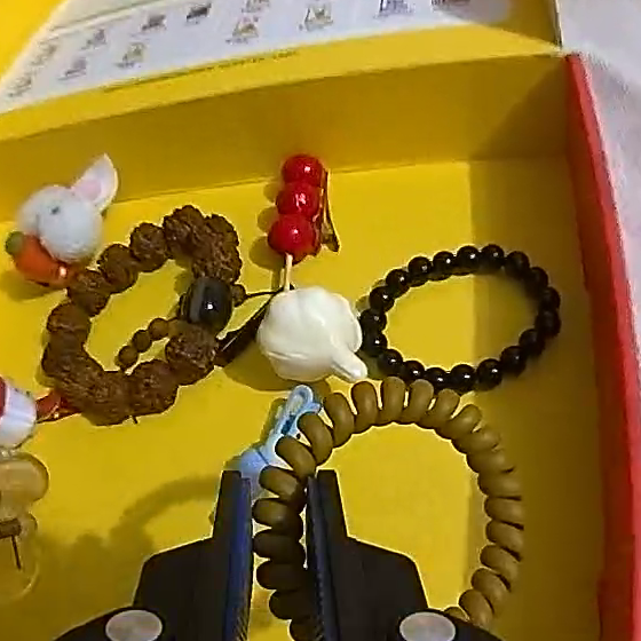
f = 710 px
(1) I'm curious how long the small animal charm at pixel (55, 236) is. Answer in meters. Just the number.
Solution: 0.065
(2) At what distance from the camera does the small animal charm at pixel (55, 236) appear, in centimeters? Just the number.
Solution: 30.9
